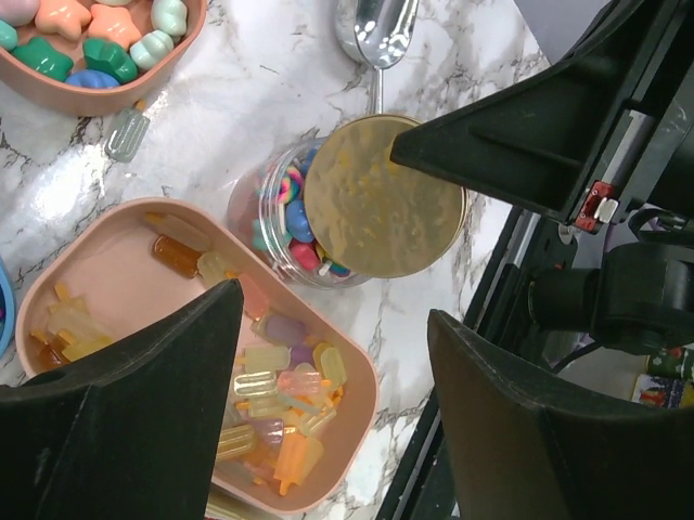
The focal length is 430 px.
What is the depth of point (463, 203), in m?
0.212
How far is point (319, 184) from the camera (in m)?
0.198
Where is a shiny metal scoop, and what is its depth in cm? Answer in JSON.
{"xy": [374, 29], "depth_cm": 29.2}
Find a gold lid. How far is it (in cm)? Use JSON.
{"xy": [384, 219], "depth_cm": 20.8}
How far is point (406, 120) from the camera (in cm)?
19.8
